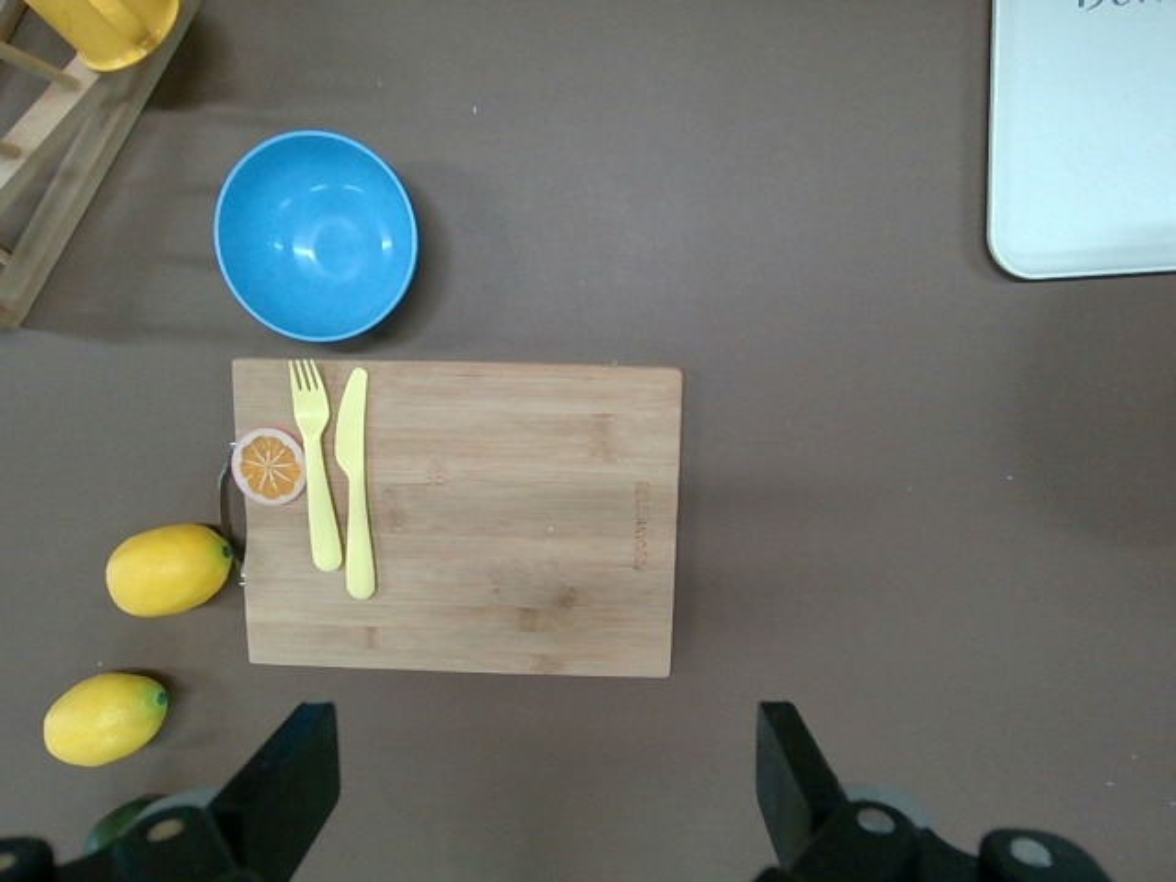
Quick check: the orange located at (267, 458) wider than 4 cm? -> yes
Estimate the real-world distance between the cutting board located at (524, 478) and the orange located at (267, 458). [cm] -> 19.1
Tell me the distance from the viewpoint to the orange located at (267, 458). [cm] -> 52.4
